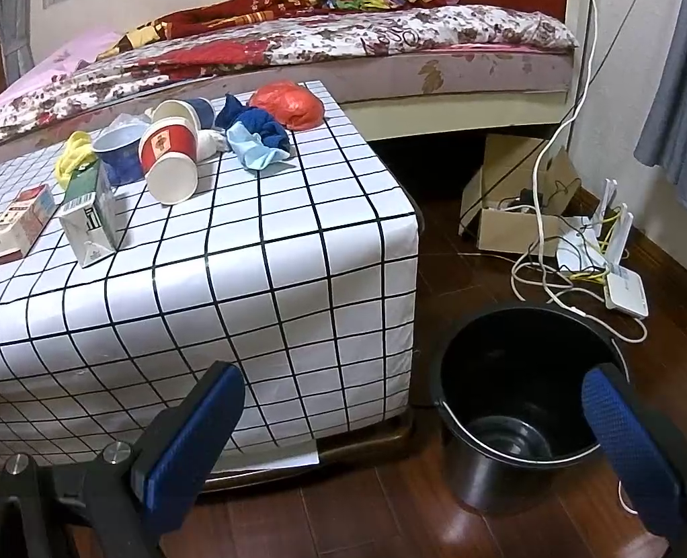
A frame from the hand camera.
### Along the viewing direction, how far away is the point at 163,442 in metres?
0.078

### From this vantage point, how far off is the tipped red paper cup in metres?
0.347

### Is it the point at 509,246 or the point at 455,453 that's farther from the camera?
point at 509,246

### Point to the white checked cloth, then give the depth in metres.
288,252, 0.312m

